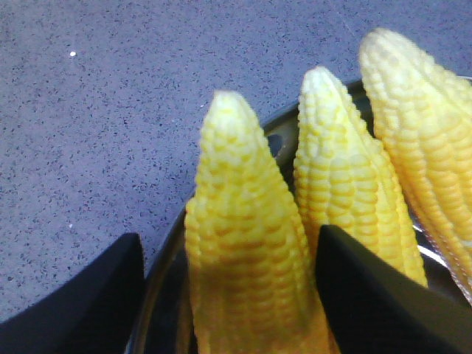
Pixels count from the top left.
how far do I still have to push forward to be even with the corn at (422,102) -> 2.3 cm
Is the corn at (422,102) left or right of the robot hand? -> right
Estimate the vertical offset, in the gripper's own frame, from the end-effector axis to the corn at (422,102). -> 4.5 cm up
